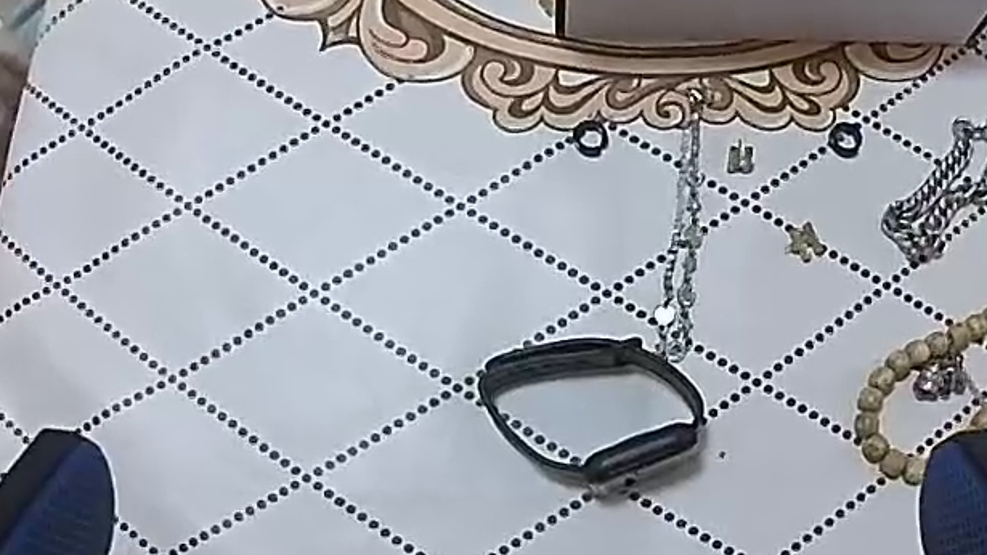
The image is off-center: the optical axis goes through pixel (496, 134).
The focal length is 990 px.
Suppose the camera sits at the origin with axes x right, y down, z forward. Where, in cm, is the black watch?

(2.9, 9.1, 33.7)

